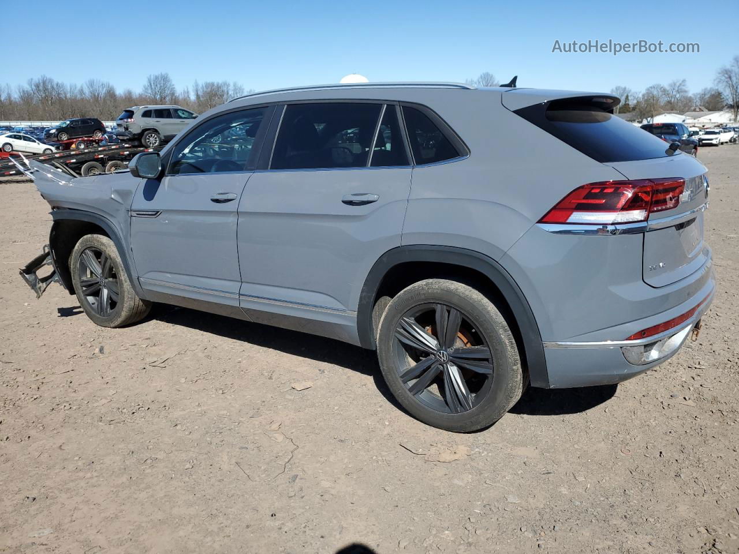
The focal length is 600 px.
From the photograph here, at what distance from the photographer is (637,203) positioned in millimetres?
2674

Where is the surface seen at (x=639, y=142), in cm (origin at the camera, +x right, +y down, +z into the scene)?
(144, -72, 317)

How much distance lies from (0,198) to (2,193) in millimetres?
2049

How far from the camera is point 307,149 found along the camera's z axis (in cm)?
373

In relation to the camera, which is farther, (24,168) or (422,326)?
(24,168)

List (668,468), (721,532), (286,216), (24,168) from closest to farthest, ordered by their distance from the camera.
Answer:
(721,532) < (668,468) < (286,216) < (24,168)

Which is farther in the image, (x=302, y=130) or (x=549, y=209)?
(x=302, y=130)

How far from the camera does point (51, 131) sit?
36688 millimetres

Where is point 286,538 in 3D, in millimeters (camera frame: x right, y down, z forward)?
(-352, 1113, 2535)

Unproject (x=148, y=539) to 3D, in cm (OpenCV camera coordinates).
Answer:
(-94, 112, 254)

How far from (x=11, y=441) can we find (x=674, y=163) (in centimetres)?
389

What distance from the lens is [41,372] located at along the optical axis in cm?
434

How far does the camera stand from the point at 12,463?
3.15 metres

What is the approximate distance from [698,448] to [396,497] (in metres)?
1.61

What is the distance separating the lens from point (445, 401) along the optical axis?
3.32 metres

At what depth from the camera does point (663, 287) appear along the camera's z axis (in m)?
2.84

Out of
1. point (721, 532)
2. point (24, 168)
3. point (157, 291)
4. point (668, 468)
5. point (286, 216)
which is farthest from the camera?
point (24, 168)

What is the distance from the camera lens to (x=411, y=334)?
3.32 meters

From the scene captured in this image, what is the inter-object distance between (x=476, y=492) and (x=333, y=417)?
1050 millimetres

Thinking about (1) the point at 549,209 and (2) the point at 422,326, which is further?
(2) the point at 422,326

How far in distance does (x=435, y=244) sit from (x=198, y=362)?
7.44 ft

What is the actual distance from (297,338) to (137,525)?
2.38 meters

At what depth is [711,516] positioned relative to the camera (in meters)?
2.57
